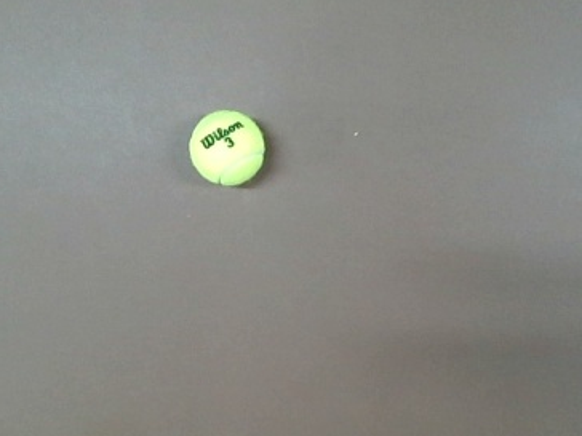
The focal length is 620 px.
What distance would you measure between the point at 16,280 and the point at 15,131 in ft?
0.49

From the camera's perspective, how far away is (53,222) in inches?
25.09

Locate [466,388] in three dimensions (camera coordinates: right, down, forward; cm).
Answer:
(18.3, 17.9, 62.9)

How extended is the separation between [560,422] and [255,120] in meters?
0.44

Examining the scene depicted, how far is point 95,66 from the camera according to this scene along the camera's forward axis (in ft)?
2.05

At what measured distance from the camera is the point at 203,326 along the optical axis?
637mm

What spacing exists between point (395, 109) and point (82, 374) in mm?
423

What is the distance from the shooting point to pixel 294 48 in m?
0.62

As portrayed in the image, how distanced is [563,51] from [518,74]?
4.7 cm

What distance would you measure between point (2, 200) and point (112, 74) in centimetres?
17.1

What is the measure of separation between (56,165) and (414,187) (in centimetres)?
35.9

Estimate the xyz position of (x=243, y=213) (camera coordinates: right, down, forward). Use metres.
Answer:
(-0.047, -0.004, 0.628)

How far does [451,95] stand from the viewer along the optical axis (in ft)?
2.01

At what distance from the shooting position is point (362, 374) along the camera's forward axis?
633 mm

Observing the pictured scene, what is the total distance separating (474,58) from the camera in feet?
2.00

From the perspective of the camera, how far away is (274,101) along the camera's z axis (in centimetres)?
62.0

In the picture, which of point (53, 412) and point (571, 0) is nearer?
point (571, 0)

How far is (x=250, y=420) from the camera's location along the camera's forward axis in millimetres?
641

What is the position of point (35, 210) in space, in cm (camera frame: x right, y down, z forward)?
(-25.9, -0.7, 63.7)

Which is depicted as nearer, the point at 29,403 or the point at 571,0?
the point at 571,0
